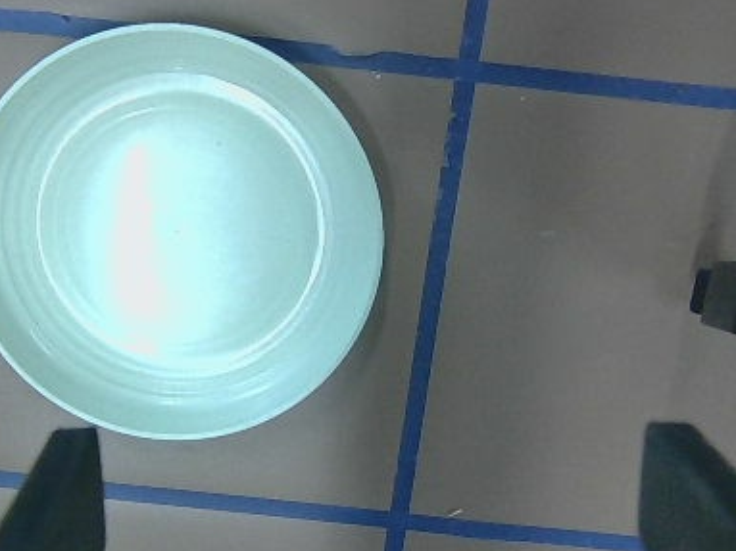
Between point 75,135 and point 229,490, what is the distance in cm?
20.2

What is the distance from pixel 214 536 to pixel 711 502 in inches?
15.72

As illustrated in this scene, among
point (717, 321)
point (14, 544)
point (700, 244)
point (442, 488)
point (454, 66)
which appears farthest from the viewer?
point (442, 488)

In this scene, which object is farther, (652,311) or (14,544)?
(652,311)

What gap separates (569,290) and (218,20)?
21.5 cm

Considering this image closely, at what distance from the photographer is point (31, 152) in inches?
15.91

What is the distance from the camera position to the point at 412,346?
459mm

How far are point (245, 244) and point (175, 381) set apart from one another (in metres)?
0.077

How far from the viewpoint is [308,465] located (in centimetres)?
47.6

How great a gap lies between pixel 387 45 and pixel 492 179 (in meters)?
0.082

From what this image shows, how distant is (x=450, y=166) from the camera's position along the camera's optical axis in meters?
0.432

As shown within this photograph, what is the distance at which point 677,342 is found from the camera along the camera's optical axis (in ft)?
1.526

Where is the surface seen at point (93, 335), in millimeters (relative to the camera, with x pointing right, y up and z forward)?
(-135, -29, 437)

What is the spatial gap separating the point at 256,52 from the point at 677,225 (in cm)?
22.0

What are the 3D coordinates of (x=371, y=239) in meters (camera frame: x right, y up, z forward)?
(0.002, 0.017, 0.418)

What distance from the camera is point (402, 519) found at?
0.488m

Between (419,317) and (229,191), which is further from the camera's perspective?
(419,317)

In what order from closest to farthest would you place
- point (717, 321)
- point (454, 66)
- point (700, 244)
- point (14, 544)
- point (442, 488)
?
point (14, 544)
point (717, 321)
point (454, 66)
point (700, 244)
point (442, 488)

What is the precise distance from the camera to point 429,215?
439 mm

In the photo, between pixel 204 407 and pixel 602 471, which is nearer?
pixel 204 407

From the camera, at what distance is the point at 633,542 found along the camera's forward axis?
1.636 feet

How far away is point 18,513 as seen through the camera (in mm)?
116

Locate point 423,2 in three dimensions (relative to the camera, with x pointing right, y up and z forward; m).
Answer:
(0.025, 0.125, 0.409)
